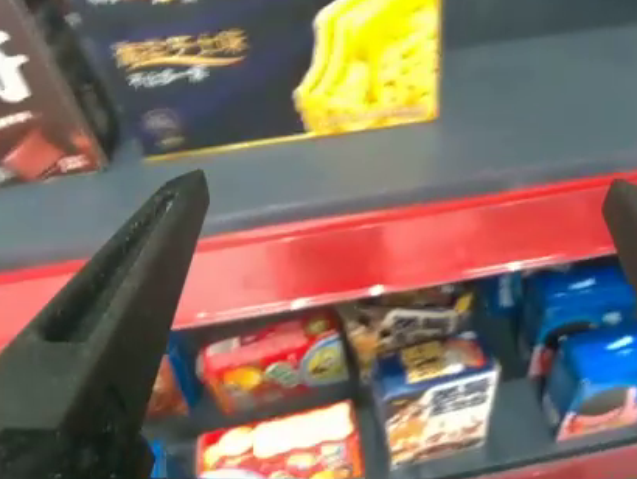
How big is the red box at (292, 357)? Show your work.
Real span ≈ 15.9 cm
Edge pixels: (206, 383), (340, 343)
Span in pixels = √((340 - 206)² + (383 - 343)²) = 140 px
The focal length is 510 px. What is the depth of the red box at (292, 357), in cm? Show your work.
Depth = focal length · real span / span in pixels = 510 · 15.9 / 140 = 57.9 cm
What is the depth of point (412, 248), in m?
0.257
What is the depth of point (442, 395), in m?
0.489
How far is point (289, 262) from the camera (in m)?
0.251
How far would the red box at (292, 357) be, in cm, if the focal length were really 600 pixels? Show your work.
Depth = focal length · real span / span in pixels = 600 · 15.9 / 140 = 68.1 cm
